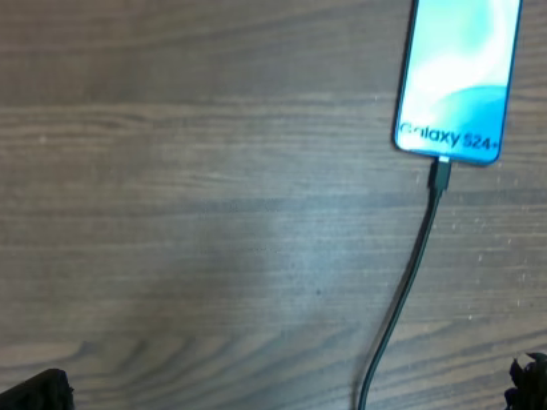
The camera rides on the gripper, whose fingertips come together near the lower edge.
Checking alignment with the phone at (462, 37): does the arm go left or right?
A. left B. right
B

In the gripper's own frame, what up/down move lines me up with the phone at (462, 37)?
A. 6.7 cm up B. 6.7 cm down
A

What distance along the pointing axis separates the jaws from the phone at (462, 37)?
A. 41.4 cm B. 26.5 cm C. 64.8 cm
B

